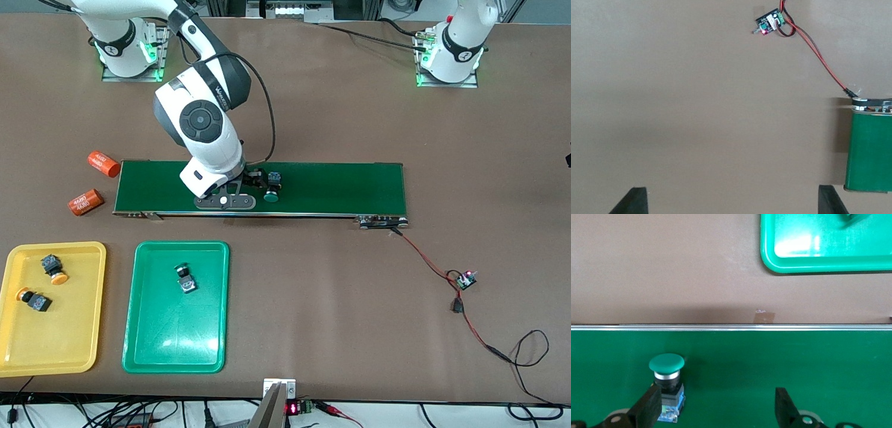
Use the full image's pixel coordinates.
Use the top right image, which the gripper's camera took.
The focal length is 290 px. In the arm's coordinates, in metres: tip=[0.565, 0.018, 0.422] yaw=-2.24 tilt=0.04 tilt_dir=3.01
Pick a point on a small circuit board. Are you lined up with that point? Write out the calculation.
Small circuit board: at (769, 24)
Going straight down, the gripper lands at: (743, 87)
Gap right in the image ≈ 0.054 m
Gap up in the image ≈ 0.125 m
Image right, in the arm's axes = (cos(yaw), sin(yaw)) = (cos(-2.24), sin(-2.24)) = (-0.620, -0.784)
Image up, in the arm's axes = (-sin(yaw), cos(yaw)) = (0.784, -0.620)
Move = gap right * image right + gap up * image up = 0.054 * (-0.620, -0.784) + 0.125 * (0.784, -0.620) = (0.065, -0.120) m
Goal = tip + move = (0.565, 0.018) + (0.065, -0.120) = (0.630, -0.102) m
Length of the move = sqrt(0.065^2 + (-0.120)^2) = 0.136 m
Lined up (within 0.02 m)? 0.136 >= 0.02, so no
